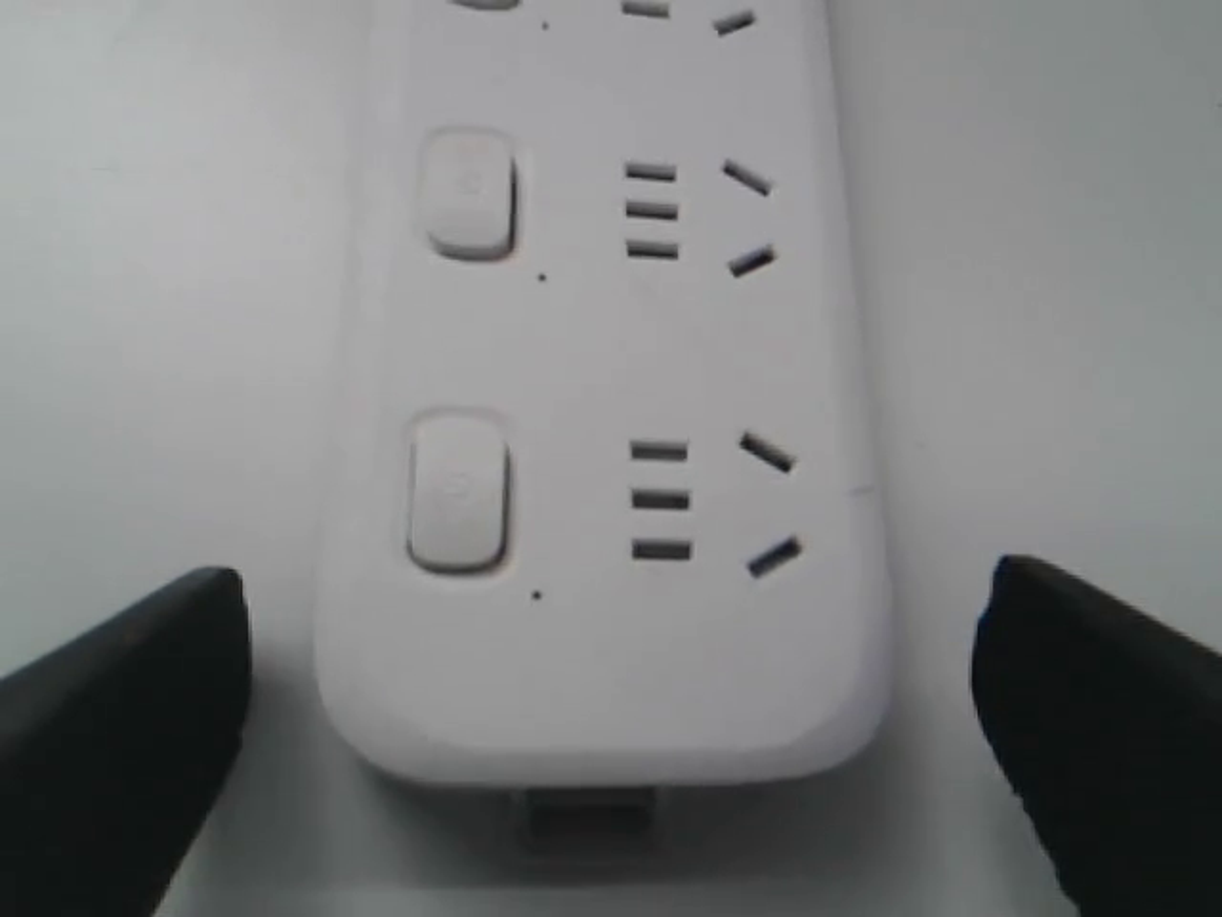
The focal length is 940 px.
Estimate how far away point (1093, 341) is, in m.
0.171
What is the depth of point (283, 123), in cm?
15.9
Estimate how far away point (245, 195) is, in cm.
15.3
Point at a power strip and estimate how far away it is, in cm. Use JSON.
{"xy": [604, 572], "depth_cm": 11.3}
